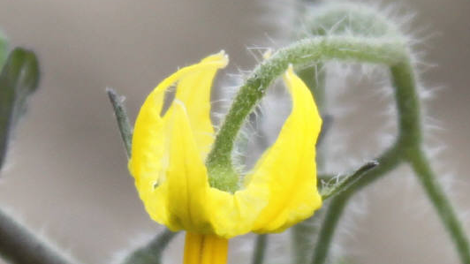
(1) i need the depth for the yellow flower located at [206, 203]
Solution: 7.3 centimeters
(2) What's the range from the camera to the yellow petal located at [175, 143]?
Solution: 7.2 centimeters
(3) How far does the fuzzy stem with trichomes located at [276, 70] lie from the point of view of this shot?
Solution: 7.5 centimeters
